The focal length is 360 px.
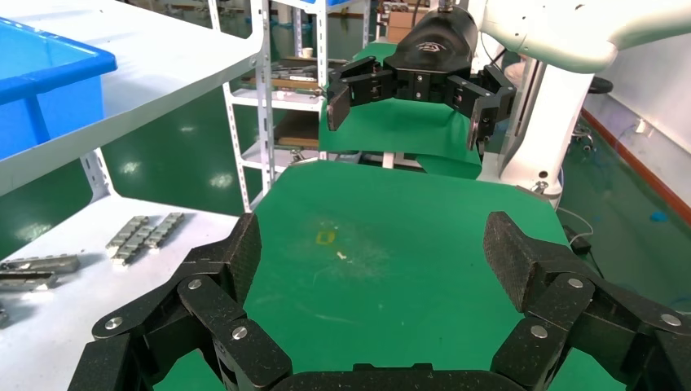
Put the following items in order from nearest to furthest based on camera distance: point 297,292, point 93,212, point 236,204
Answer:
point 297,292, point 93,212, point 236,204

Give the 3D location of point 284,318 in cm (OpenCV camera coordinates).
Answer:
(-8.5, 16.5, 48.9)

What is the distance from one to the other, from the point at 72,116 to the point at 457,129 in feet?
4.215

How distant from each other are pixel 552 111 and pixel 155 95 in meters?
1.804

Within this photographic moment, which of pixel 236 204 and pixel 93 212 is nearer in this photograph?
pixel 93 212

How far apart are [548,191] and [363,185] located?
4.985ft

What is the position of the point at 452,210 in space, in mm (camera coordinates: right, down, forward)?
(217, 22, 726)

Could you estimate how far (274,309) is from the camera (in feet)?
1.641

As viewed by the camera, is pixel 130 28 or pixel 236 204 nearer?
pixel 130 28

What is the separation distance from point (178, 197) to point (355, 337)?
2001 mm

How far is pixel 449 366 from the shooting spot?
17.51 inches

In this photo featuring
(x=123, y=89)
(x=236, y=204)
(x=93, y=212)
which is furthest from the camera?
(x=236, y=204)

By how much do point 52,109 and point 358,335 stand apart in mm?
408

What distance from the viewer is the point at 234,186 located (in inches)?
90.17

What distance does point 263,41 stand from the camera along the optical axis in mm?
608

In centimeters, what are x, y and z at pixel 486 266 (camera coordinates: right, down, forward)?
(23.7, 11.3, 59.8)

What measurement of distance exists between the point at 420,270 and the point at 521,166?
155.3 cm

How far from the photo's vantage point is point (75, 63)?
291mm

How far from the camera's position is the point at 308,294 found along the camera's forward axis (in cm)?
52.6

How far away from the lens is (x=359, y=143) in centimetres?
149.3

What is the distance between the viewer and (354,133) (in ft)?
4.841

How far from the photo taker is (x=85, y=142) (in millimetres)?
320

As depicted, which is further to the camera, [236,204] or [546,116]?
[236,204]
